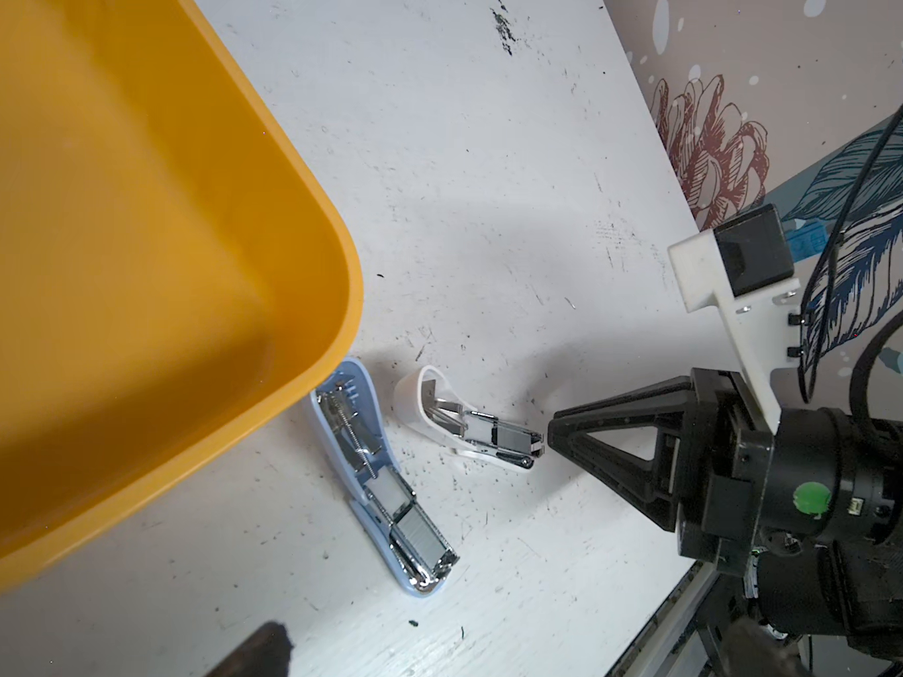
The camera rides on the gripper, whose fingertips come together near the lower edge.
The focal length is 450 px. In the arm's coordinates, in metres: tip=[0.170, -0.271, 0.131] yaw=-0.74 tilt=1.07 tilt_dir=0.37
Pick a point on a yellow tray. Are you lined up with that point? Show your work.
Yellow tray: pixel (116, 274)
Where the gripper would land if lowered vertically: (306, 633)
Gap right in the image ≈ -0.093 m
Gap up in the image ≈ 0.118 m
Image right, in the arm's axes = (cos(yaw), sin(yaw)) = (cos(-0.74), sin(-0.74)) = (0.738, -0.674)
Image up, in the arm's axes = (-sin(yaw), cos(yaw)) = (0.674, 0.738)
Move = gap right × image right + gap up × image up = -0.093 × (0.738, -0.674) + 0.118 × (0.674, 0.738) = (0.011, 0.150) m
Goal = tip + move = (0.170, -0.271) + (0.011, 0.150) = (0.181, -0.121) m
Distance to move = √(0.011² + 0.150²) = 0.150 m
Lined up (within 0.02 m)? 0.150 ≥ 0.02, so no
